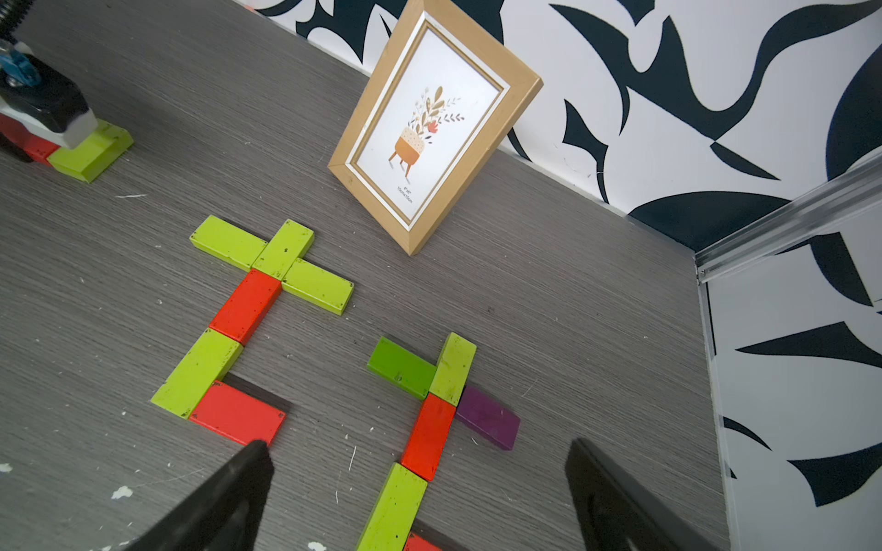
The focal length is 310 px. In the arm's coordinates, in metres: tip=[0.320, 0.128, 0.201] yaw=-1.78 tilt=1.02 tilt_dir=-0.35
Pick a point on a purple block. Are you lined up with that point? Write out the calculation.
Purple block: pixel (482, 414)
Going straight down, the gripper lands at: (374, 467)
Offset right in the picture ≈ 0.093 m
Offset up in the picture ≈ 0.040 m
Picture right, in the arm's axes = (cos(yaw), sin(yaw)) = (cos(-1.78), sin(-1.78)) = (-0.208, -0.978)
Picture up, in the arm's axes = (-sin(yaw), cos(yaw)) = (0.978, -0.208)
Move = offset right * picture right + offset up * picture up = 0.093 * (-0.208, -0.978) + 0.040 * (0.978, -0.208) = (0.020, -0.099) m
Goal = tip + move = (0.320, 0.128) + (0.020, -0.099) = (0.340, 0.029) m
Distance to move = sqrt(0.020^2 + (-0.099)^2) = 0.101 m
Lined up (within 0.02 m)? 0.101 >= 0.02, so no
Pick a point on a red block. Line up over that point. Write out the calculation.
Red block: pixel (237, 320)
Going straight down, the gripper lands at: (374, 467)
Offset right in the picture ≈ -0.126 m
Offset up in the picture ≈ 0.099 m
Picture right, in the arm's axes = (cos(yaw), sin(yaw)) = (cos(-1.78), sin(-1.78)) = (-0.208, -0.978)
Picture up, in the arm's axes = (-sin(yaw), cos(yaw)) = (0.978, -0.208)
Move = offset right * picture right + offset up * picture up = -0.126 * (-0.208, -0.978) + 0.099 * (0.978, -0.208) = (0.123, 0.103) m
Goal = tip + move = (0.320, 0.128) + (0.123, 0.103) = (0.443, 0.231) m
Distance to move = sqrt(0.123^2 + 0.103^2) = 0.160 m
Lined up before the move (within 0.02 m)? 0.160 >= 0.02, so no
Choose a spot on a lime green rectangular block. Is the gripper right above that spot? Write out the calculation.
Lime green rectangular block: pixel (84, 161)
Going straight down, the gripper lands at: (374, 467)
Offset right in the picture ≈ -0.292 m
Offset up in the picture ≈ 0.226 m
Picture right, in the arm's axes = (cos(yaw), sin(yaw)) = (cos(-1.78), sin(-1.78)) = (-0.208, -0.978)
Picture up, in the arm's axes = (-sin(yaw), cos(yaw)) = (0.978, -0.208)
Move = offset right * picture right + offset up * picture up = -0.292 * (-0.208, -0.978) + 0.226 * (0.978, -0.208) = (0.282, 0.239) m
Goal = tip + move = (0.320, 0.128) + (0.282, 0.239) = (0.602, 0.367) m
Distance to move = sqrt(0.282^2 + 0.239^2) = 0.370 m
Lined up (within 0.02 m)? 0.370 >= 0.02, so no
